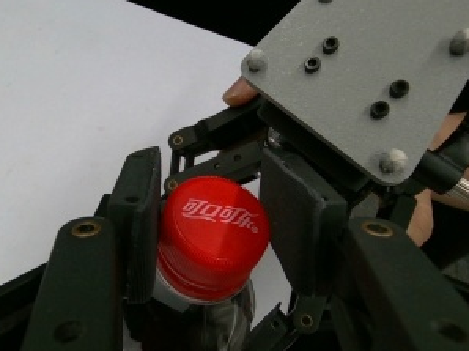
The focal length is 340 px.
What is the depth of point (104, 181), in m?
0.32
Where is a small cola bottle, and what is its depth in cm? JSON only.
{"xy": [211, 277], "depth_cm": 9.0}
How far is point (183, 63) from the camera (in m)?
0.44
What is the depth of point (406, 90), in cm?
9.8
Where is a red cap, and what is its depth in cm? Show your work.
Position in the image: (213, 225)
Edges: (161, 222), (259, 255)
Size in the image = √((259 − 161)² + (255 − 222)²) = 103 px
Real size ≈ 2.8 cm
Distance = focal length × real size / size in the image = 340 × 2.8 / 103 = 9.2 cm
